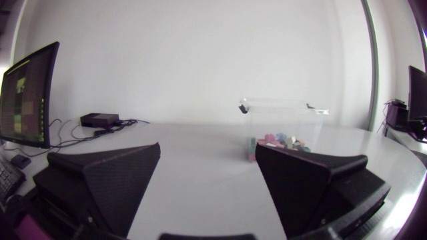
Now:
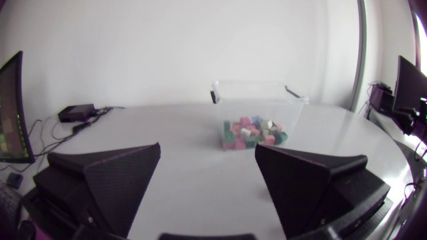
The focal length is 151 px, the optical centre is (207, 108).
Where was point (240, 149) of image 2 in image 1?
hidden
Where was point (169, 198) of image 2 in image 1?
[192, 201]
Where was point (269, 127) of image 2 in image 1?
[293, 142]
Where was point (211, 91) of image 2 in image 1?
[240, 106]
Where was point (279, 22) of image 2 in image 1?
[299, 47]
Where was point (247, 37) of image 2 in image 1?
[270, 61]
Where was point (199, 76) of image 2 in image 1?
[225, 98]
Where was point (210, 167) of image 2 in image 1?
[236, 176]
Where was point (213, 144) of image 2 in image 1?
[239, 157]
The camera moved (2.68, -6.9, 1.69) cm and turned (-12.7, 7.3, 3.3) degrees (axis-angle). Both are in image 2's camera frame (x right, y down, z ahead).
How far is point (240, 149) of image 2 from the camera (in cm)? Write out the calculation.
Match in image 1: hidden, so can't triangulate
Estimated depth ≈ 45.2 cm
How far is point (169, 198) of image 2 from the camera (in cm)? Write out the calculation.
Match in image 1: (192, 201)
Lens distortion: too large to triangulate
Estimated depth ≈ 29.4 cm
